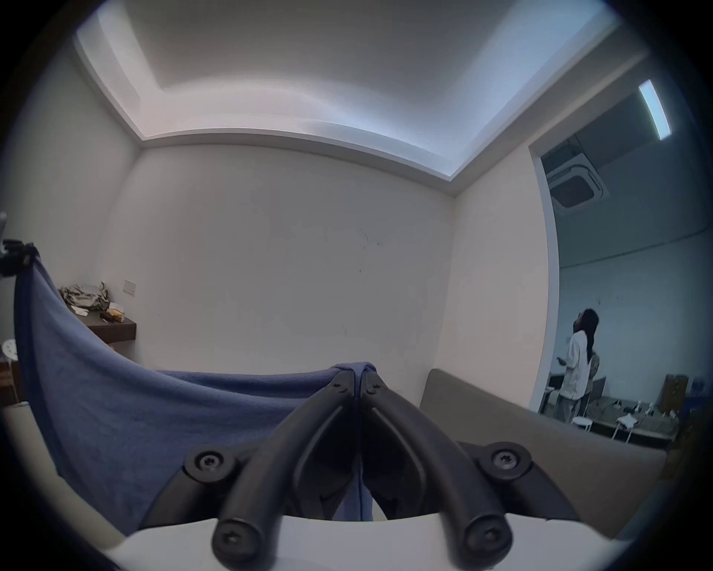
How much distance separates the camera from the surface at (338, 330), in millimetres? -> 1317 millimetres
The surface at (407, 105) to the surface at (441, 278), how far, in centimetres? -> 132.8 centimetres
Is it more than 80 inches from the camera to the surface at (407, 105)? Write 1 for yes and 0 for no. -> 0
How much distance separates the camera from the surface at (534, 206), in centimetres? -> 75.7 centimetres
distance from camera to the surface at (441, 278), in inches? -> 58.3 inches
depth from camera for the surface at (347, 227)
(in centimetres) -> 139.6 centimetres
